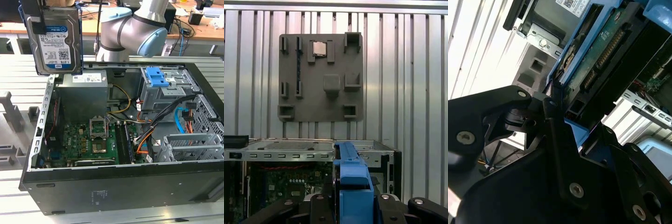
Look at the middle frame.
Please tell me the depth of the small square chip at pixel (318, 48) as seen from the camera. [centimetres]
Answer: 44.8
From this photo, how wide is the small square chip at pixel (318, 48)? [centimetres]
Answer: 3.1
